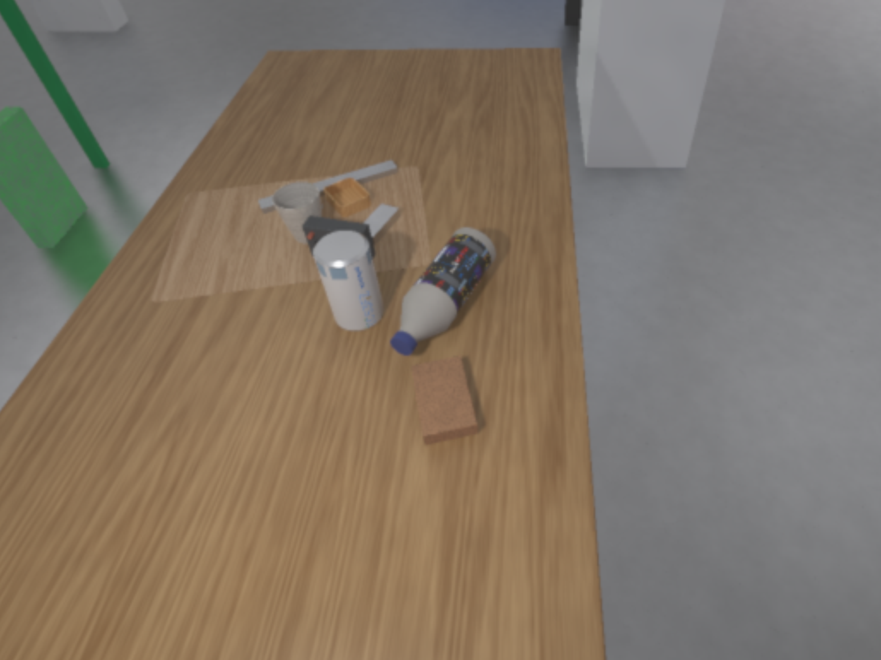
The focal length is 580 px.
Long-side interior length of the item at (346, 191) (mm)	64 millimeters
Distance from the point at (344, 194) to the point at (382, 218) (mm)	116 millimeters
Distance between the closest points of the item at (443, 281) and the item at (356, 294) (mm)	34 millimeters
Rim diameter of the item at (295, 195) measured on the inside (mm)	65 millimeters
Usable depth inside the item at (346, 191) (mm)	18 millimeters
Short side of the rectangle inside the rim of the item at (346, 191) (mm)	49 millimeters
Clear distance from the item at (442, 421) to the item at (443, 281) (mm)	13 millimeters
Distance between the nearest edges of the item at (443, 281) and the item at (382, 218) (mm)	126 millimeters
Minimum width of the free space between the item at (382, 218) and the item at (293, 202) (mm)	55 millimeters
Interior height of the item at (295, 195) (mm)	67 millimeters
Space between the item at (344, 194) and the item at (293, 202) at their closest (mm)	35 millimeters
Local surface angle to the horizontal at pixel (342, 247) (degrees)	0 deg
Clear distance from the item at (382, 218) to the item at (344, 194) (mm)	28 millimeters
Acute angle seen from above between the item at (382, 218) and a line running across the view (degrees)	62 deg
